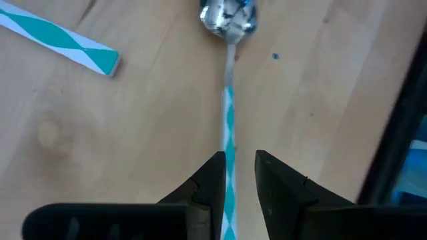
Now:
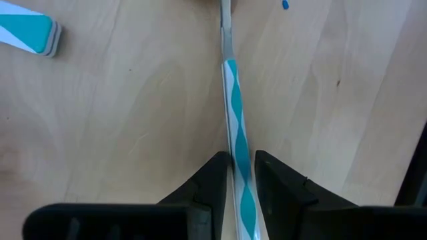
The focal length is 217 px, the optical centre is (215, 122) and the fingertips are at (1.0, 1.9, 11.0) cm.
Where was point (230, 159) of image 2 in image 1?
[224, 160]
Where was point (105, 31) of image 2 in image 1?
[148, 61]
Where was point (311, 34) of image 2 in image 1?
[294, 77]
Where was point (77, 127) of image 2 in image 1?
[119, 127]
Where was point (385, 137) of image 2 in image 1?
[344, 156]
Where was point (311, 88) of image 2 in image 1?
[291, 116]
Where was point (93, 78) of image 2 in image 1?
[136, 93]
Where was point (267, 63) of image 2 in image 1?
[260, 94]
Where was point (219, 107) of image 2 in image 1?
[219, 121]
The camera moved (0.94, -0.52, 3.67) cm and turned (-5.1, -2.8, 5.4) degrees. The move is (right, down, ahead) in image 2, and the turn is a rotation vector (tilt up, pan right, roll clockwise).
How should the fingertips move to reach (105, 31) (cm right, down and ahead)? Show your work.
In image 1: (148, 61)
Lens distortion: small
With the camera's turn undone = (148, 61) rotated by (5.1, 2.8, -5.4) degrees = (151, 47)
Parallax in x = 151 - 105 = 46 px
Pixels from centre = 151 - 215 = -64 px
Depth = (focal length · move right - pixels from centre · move ahead) / parallax = (217 · 0.94 - (-64) · 3.67) / 46 = (203.98 - (-234.88)) / 46 = 438.86 / 46 = 9.5 cm
Right of the camera = (x - centre x) · depth / focal length = (105 - 215) · 9.5 / 217 = -4.8 cm
Down from the camera = (y - centre y) · depth / focal length = (31 - 122) · 9.5 / 217 = -4.0 cm
Offset = (right, down, depth) - fingertips = (-4.8, -4.0, 9.5) - (1.0, 1.9, 11.0) = (-5.8, -5.9, -1.5) cm
Between the fingers? no
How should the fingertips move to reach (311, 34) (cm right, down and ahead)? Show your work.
In image 1: (294, 77)
Lens distortion: small, but there's too little parallax to triangulate reliably
Depth by eye ≈ 11.1 cm
Right of the camera = (x - centre x) · depth / focal length = (311 - 215) · 11.1 / 217 = 4.9 cm
Down from the camera = (y - centre y) · depth / focal length = (34 - 122) · 11.1 / 217 = -4.5 cm
Offset = (right, down, depth) - fingertips = (4.9, -4.5, 11.1) - (1.0, 1.9, 11.0) = (3.9, -6.4, 0.1) cm
Between the fingers? no
